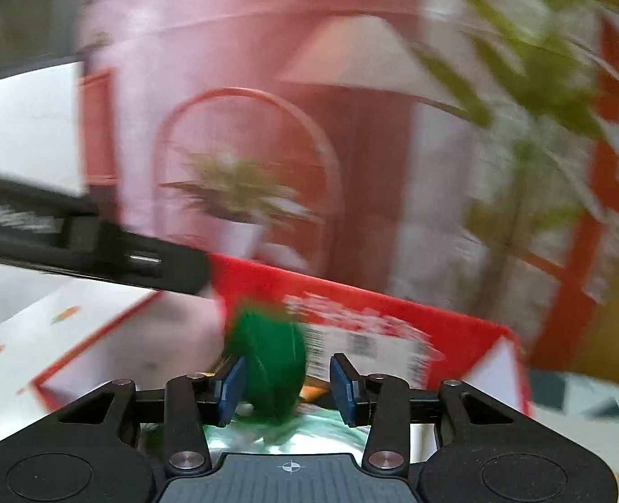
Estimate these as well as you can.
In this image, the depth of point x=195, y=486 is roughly 4.5 centimeters.
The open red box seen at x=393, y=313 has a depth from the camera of 28.8 centimeters.
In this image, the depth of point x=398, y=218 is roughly 53.7 centimeters.
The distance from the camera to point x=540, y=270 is 45.4 centimeters.
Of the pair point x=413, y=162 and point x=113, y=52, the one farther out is point x=113, y=52.
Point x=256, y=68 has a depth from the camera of 52.5 centimeters.
